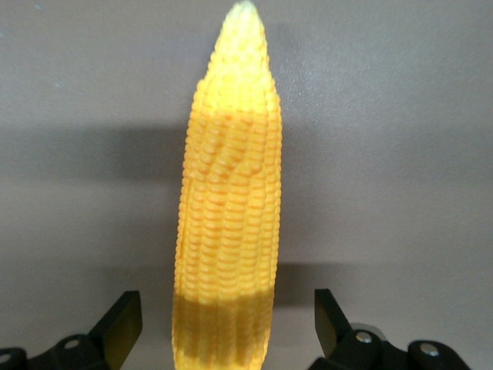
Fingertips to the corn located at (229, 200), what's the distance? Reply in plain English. The straight-line distance between the gripper tips and the corn located at (229, 200) is 67 mm.
